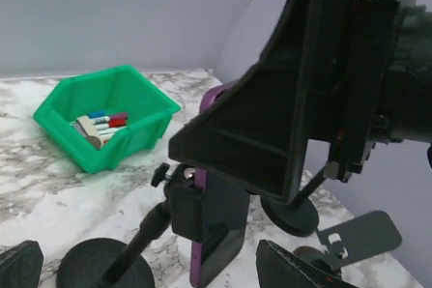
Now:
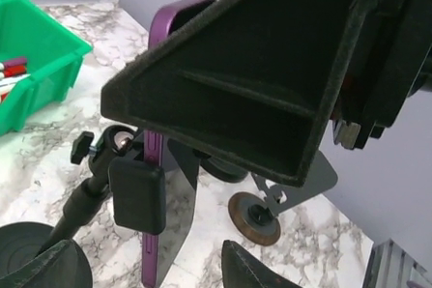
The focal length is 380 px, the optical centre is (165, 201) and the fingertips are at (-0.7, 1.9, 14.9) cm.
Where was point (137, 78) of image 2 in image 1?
[189, 134]
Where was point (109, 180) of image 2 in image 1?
[171, 201]
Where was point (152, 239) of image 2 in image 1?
[197, 246]
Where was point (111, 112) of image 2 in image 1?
[174, 155]
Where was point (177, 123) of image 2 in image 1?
[213, 162]
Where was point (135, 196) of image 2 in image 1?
[187, 212]
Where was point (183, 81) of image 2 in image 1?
[216, 135]
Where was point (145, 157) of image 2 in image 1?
[195, 185]
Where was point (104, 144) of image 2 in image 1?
[176, 175]
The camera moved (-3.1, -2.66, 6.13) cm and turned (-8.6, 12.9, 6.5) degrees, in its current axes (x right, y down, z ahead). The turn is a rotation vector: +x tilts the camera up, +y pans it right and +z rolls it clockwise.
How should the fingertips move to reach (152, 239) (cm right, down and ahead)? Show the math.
In image 1: (197, 246)
Lens distortion: small
With the camera's turn undone = (197, 246) rotated by (8.6, -12.9, -6.5) degrees = (113, 190)
Disparity in y = 190 - 239 = -49 px
Pixels from centre = 190 - 201 = -11 px
Depth = (focal length * move down - pixels from centre * move ahead) / disparity = (380 * (-2.66) - (-11) * 6.13) / (-49) = (-1010.8 - (-67.43)) / (-49) = -943.37 / (-49) = 19.3 cm
Right of the camera = (x - centre x) * depth / focal length = (152 - 165) * 19.3 / 380 = -0.7 cm
Down from the camera = (y - centre y) * depth / focal length = (239 - 201) * 19.3 / 380 = 1.9 cm
From the fingertips = (right, down, depth) - fingertips = (-0.7, 1.9, 19.3) - (-0.7, 1.9, 14.9) = (0.0, 0.0, 4.4) cm
Would the fingertips close on that exact spot? no
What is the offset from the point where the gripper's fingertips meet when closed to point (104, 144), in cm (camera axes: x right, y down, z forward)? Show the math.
In image 1: (176, 175)
Lens distortion: small
With the camera's turn undone = (176, 175) rotated by (8.6, -12.9, -6.5) degrees = (82, 119)
Disparity in y = 119 - 144 = -25 px
Pixels from centre = 119 - 201 = -82 px
Depth = (focal length * move down - pixels from centre * move ahead) / disparity = (380 * (-2.66) - (-82) * 6.13) / (-25) = (-1010.8 - (-502.66)) / (-25) = -508.14 / (-25) = 20.3 cm
Right of the camera = (x - centre x) * depth / focal length = (104 - 165) * 20.3 / 380 = -3.3 cm
Down from the camera = (y - centre y) * depth / focal length = (144 - 201) * 20.3 / 380 = -3.0 cm
From the fingertips = (right, down, depth) - fingertips = (-3.3, -3.0, 20.3) - (-0.7, 1.9, 14.9) = (-2.6, -4.9, 5.4) cm
Would the fingertips close on that exact spot? no
